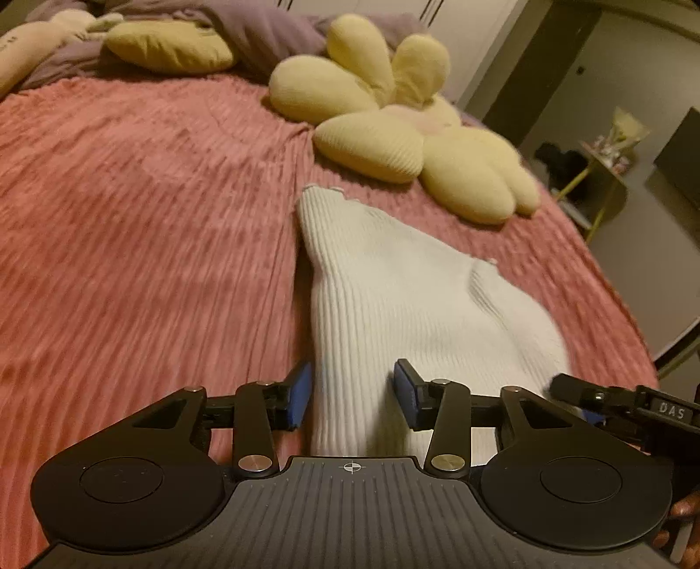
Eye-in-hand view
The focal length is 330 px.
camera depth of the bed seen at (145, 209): 247 mm.
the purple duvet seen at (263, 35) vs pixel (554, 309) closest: Pixel (554, 309).
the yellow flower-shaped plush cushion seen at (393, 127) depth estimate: 412 mm.
